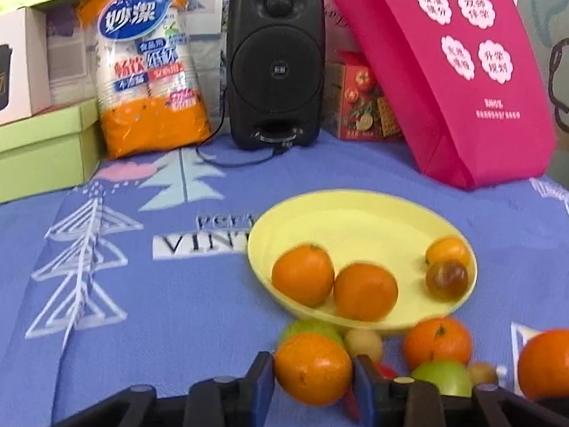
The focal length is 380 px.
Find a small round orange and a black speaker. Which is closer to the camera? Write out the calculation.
Small round orange: pixel (303, 272), depth ≈ 24.4 cm
Black speaker: pixel (274, 53), depth ≈ 42.0 cm
Compare the depths: 24.4 < 42.0
Closer: small round orange
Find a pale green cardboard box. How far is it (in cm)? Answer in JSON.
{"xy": [53, 150], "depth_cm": 34.7}
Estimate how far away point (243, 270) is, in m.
0.288
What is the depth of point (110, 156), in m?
0.442
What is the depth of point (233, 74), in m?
0.424
